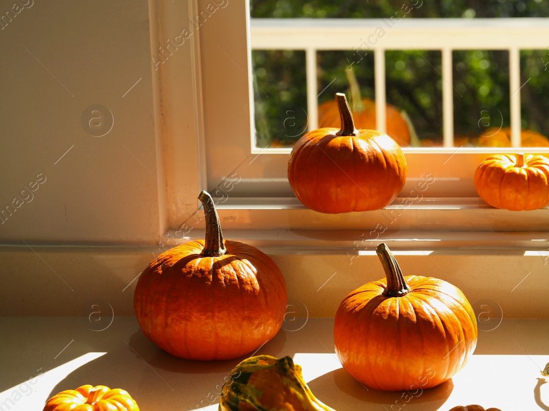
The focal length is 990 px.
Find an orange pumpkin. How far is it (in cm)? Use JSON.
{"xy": [211, 297], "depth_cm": 82.3}
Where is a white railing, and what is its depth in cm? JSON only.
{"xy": [457, 40], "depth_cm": 153.4}
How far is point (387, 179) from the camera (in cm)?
93.7
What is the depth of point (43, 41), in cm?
91.3
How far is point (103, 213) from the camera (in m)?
0.945
